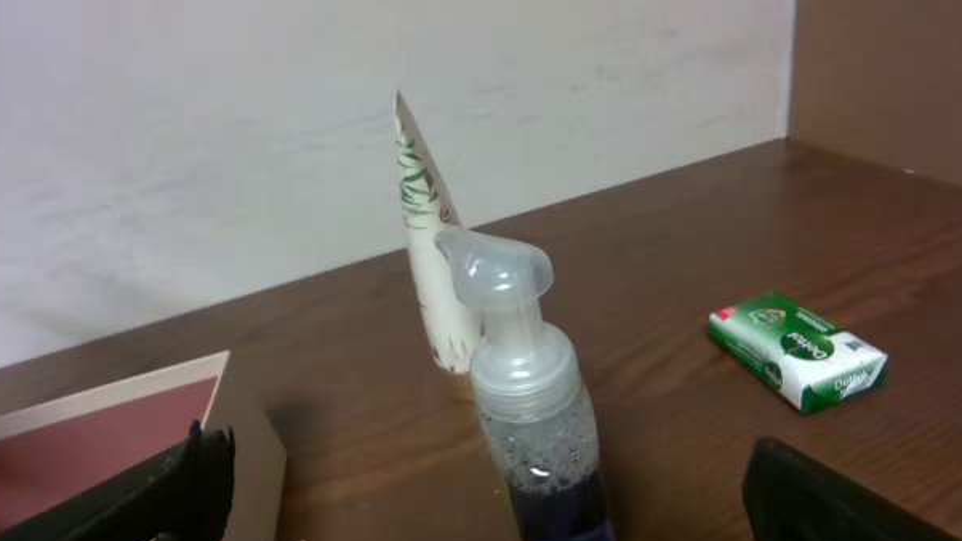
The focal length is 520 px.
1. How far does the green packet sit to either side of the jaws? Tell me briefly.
186 mm right to line up with the green packet.
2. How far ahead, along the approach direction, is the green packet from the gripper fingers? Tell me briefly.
Still 184 mm.
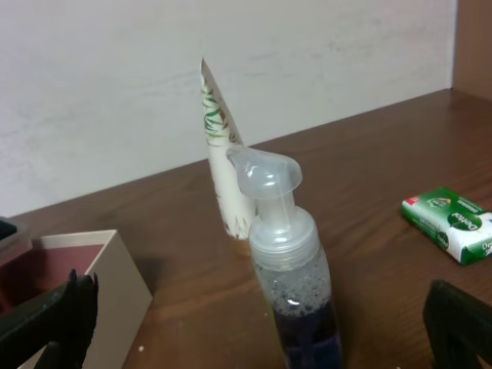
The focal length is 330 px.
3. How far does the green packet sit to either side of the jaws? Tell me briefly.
186 mm right to line up with the green packet.
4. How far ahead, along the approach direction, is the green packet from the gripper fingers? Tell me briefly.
Still 184 mm.
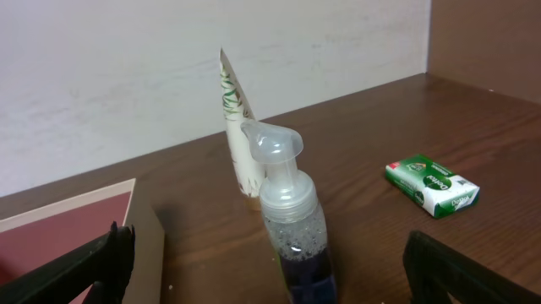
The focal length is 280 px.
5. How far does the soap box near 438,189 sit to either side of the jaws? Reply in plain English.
186 mm right to line up with the soap box near 438,189.
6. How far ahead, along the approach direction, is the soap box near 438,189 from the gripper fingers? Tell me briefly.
Still 184 mm.
